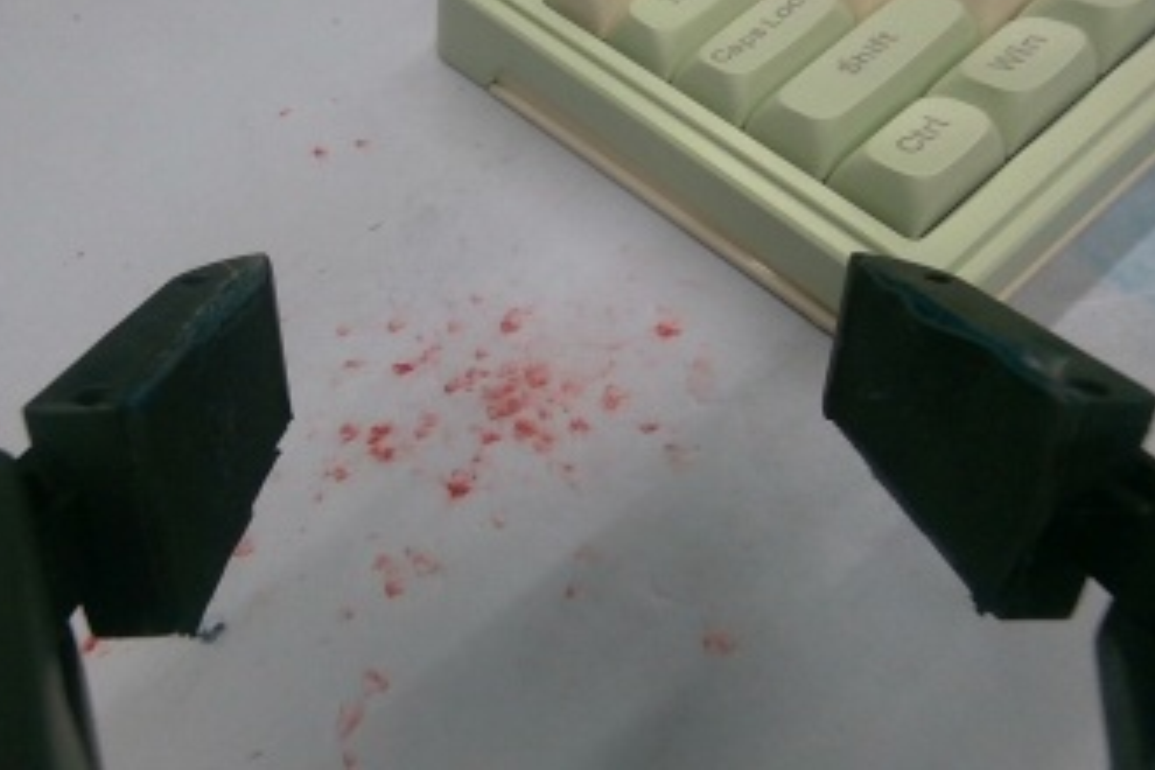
> In a selfie-style mirrored version of this photo, is the keyboard seen at (901, 96) on the right side?
no
> Sorting the image centre and the keyboard seen at (901, 96) by x descending, which comes first, the centre or the object?
the object
> Pushed sideways the short way to the frame's border, which border does the Ctrl key seen at (908, 176) hit, right or left?
right
